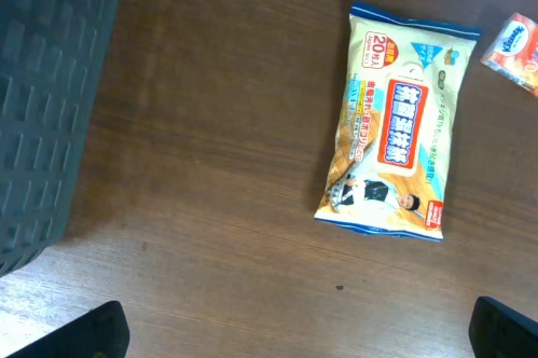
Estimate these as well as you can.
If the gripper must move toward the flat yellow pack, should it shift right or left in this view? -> right
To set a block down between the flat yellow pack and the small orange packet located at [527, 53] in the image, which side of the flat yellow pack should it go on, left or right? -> right
